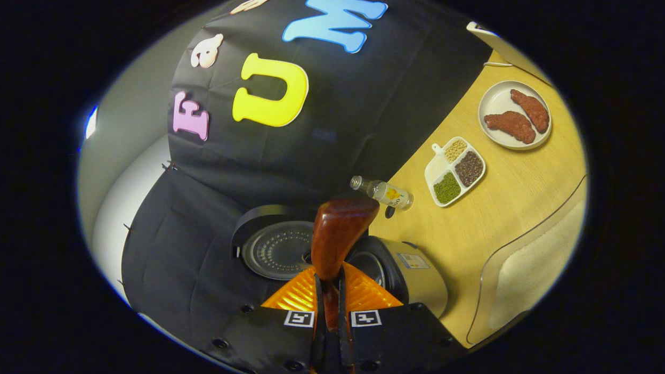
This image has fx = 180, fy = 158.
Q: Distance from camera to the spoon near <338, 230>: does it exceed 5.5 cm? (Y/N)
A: Y
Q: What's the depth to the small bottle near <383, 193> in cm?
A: ~45.6 cm
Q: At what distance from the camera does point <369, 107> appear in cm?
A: ~55.3 cm
